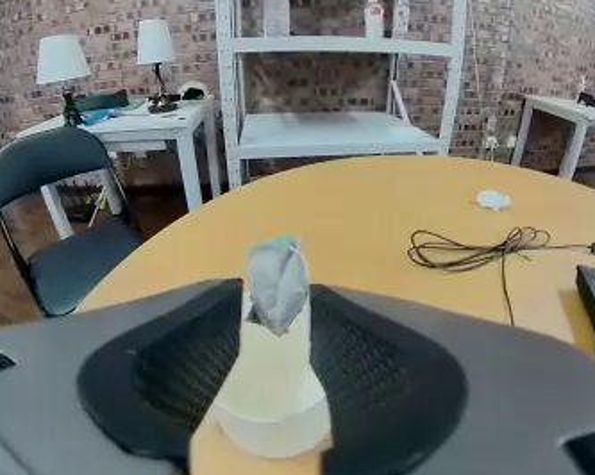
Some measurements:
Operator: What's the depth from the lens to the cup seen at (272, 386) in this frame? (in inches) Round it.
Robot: That's 8in.
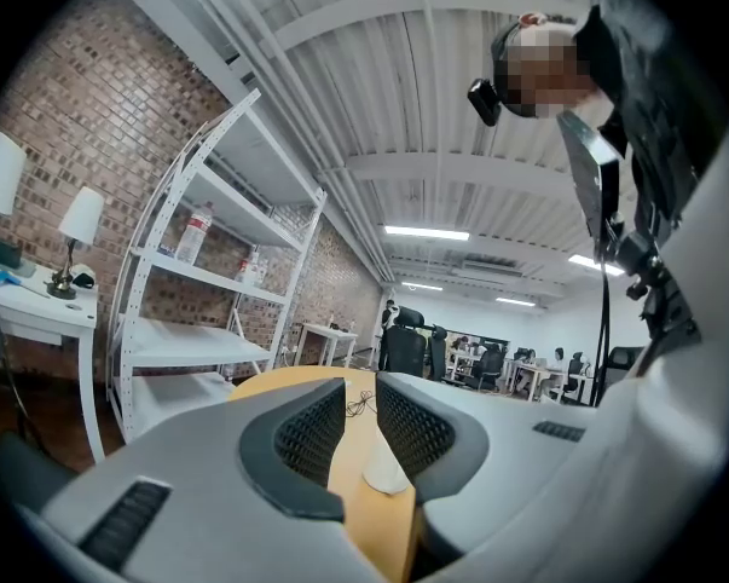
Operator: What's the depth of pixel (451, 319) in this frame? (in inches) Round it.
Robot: That's 177in.
